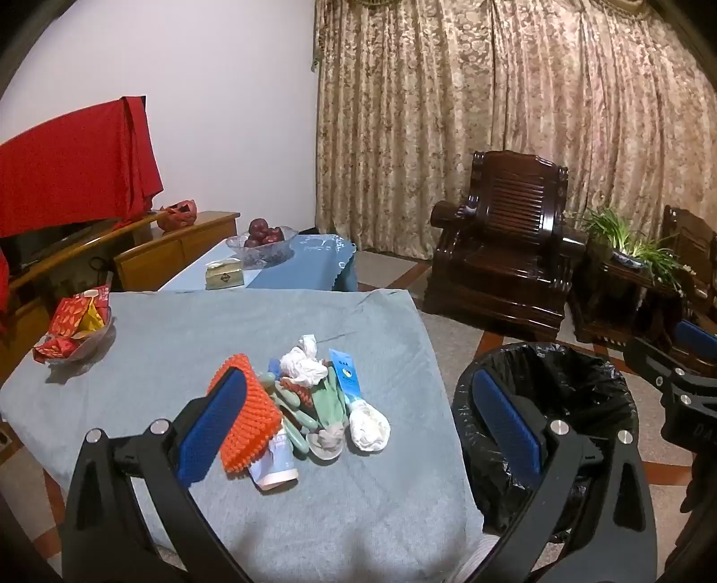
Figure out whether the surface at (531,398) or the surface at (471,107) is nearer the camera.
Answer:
Closer: the surface at (531,398)
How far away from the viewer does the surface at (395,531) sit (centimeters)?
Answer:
Its depth is about 21.6 centimetres.
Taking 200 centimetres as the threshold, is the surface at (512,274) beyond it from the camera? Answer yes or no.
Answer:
no
